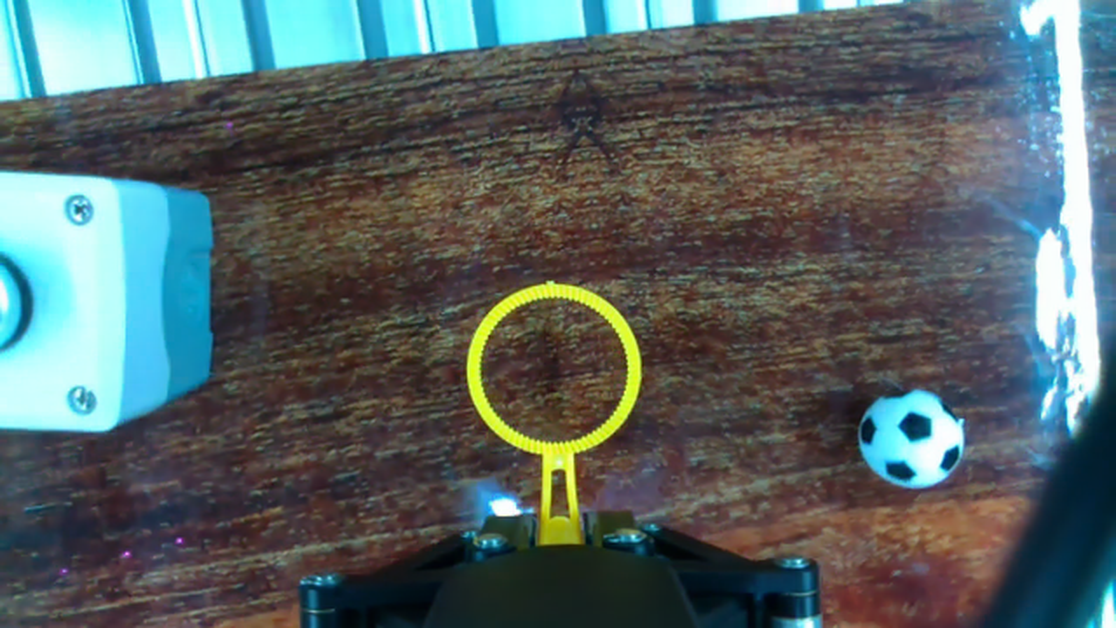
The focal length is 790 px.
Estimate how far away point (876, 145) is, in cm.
29.6
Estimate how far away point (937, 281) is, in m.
0.304
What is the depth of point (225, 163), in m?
0.278
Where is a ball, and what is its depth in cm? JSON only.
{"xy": [912, 430], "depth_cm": 27.8}
